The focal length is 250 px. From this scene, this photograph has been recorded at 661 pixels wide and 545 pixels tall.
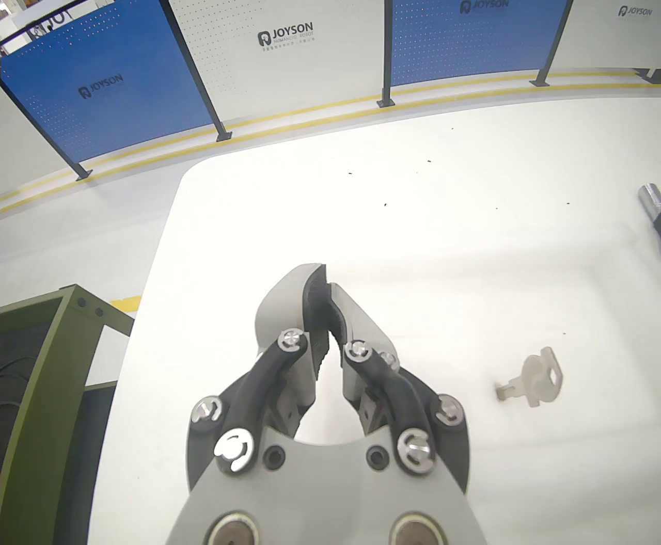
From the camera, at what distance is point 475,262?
212 millimetres

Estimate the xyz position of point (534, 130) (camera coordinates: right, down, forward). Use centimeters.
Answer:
(29.5, -20.8, 32.1)

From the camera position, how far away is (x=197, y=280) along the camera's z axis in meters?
0.242

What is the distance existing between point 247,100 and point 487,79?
80.24 inches

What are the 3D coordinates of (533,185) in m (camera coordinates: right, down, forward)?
(0.236, -0.106, 0.263)

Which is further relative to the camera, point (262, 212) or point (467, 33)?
point (467, 33)

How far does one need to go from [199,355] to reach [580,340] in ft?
0.908

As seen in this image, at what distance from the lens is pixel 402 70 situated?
1.876m

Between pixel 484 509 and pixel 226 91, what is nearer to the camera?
pixel 484 509

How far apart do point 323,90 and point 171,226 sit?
2.220 meters

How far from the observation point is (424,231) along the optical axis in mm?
243

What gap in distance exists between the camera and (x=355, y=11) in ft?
4.992

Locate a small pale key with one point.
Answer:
(536, 383)

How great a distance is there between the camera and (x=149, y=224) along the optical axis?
1.606 m

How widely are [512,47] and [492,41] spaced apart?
19.3 centimetres

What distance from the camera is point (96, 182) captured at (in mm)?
2110

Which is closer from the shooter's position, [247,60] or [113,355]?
[113,355]

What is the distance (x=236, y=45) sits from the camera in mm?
1614
